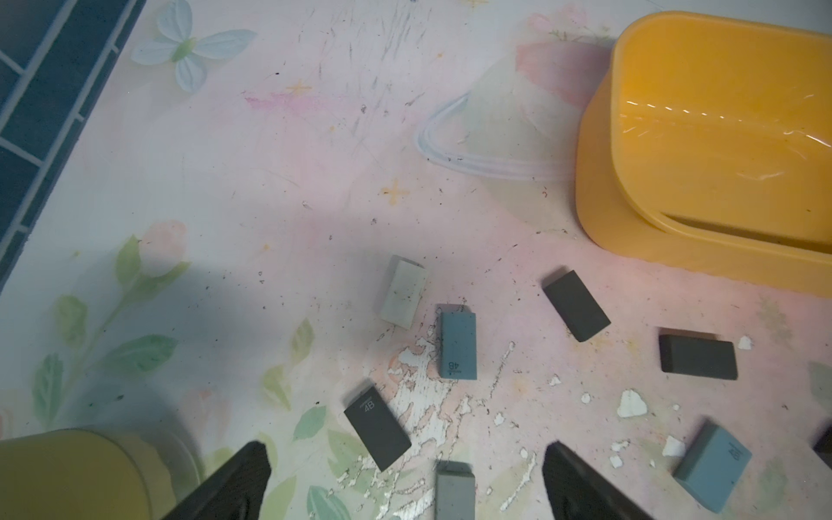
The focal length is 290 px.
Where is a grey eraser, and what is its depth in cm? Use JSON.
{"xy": [455, 489], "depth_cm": 18.5}
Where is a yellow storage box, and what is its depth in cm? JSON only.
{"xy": [720, 134], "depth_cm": 25.2}
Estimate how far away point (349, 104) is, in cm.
26.7
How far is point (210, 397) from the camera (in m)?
0.207
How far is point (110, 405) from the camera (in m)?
0.205
